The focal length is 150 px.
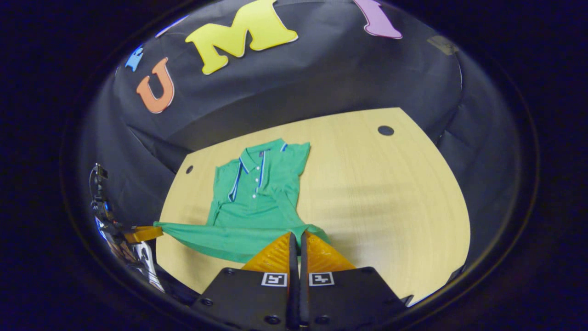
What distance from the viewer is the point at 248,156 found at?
482 millimetres

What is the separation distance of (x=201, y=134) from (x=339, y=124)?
0.605 meters

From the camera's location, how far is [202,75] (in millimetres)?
341

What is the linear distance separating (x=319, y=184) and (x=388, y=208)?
171mm

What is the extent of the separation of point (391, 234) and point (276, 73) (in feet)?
1.859

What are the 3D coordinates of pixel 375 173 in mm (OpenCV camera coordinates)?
(191, 11, 316)

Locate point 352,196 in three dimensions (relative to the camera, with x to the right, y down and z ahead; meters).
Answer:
(0.125, 0.067, 0.299)

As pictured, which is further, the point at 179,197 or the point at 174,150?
the point at 174,150

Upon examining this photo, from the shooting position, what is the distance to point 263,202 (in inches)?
13.76

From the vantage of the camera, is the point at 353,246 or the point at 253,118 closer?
the point at 353,246

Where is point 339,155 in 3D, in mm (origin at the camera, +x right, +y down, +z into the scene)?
(121, -43, 385)

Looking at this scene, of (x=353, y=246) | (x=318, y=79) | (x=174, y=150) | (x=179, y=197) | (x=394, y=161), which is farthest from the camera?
(x=174, y=150)

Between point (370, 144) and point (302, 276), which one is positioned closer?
point (302, 276)

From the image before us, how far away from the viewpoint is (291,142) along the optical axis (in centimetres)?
47.9

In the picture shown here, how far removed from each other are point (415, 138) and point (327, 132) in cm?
29.6

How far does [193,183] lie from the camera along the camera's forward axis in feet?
1.639

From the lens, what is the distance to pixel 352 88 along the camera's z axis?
0.411 m

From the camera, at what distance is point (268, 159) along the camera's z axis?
1.452 feet

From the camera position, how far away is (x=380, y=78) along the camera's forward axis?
35.2 centimetres

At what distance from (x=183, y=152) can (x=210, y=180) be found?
1.450ft

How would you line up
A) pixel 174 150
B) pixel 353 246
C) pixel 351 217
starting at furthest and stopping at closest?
pixel 174 150
pixel 351 217
pixel 353 246

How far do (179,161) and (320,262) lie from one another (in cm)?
101.3

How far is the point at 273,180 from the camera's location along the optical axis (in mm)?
381
